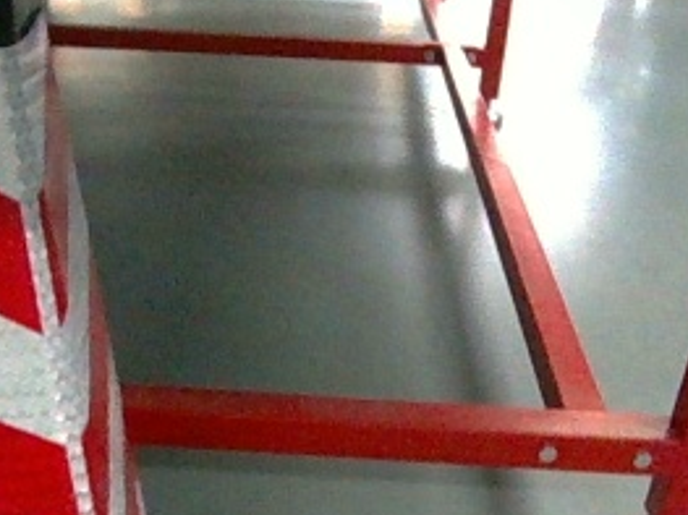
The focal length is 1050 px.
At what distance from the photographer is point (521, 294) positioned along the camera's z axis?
1.130 m

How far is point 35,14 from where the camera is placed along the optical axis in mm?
520

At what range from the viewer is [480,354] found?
125.5 cm

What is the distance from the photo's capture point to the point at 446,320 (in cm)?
133.2

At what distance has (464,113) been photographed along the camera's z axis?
5.529 ft

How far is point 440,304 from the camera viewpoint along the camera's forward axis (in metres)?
1.371

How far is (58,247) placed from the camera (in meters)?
0.518

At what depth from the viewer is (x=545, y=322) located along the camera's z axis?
1049 millimetres

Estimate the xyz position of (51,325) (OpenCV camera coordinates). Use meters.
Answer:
(-0.145, 0.034, 0.511)

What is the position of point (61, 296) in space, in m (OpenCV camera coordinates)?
(-0.141, 0.020, 0.516)

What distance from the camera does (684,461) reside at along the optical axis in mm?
885
